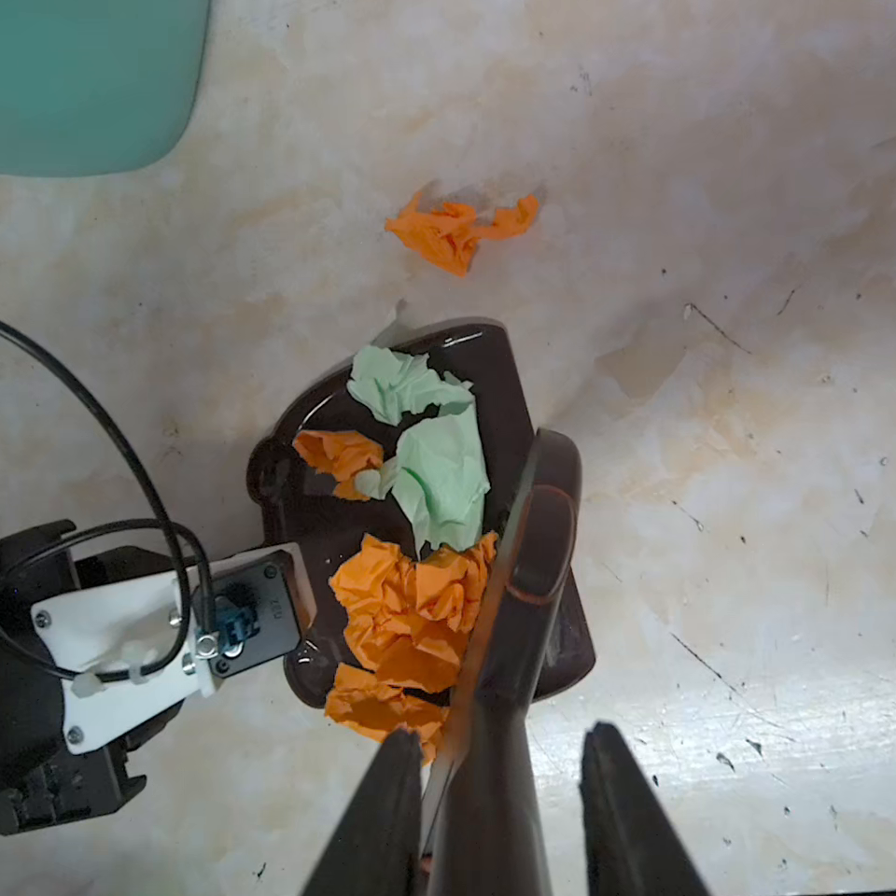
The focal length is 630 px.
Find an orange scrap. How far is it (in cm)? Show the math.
Location: (442, 236)
Endpoints: (393, 233), (514, 236)
Span in pixels = √((514 - 393)² + (236 - 233)²) = 121 px
True span ≈ 6.1 cm
Depth = focal length · true span / span in pixels = 630 · 6.1 / 121 = 31.8 cm
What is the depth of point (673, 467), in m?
0.287
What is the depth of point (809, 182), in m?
0.284
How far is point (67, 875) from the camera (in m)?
0.346
